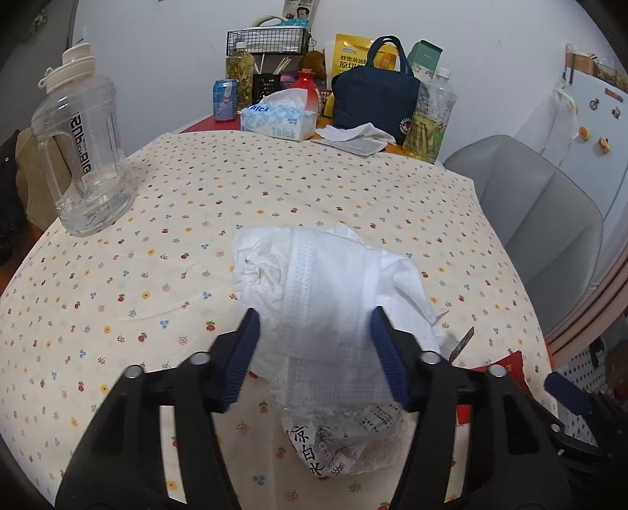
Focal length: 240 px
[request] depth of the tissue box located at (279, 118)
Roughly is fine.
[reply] 40 centimetres
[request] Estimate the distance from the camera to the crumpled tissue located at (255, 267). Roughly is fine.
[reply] 17 centimetres
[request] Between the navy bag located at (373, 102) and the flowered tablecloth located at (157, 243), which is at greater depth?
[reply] The navy bag
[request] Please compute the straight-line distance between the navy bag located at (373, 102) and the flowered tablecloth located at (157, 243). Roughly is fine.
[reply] 53 centimetres
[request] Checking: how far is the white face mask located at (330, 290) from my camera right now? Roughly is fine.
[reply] 12 centimetres
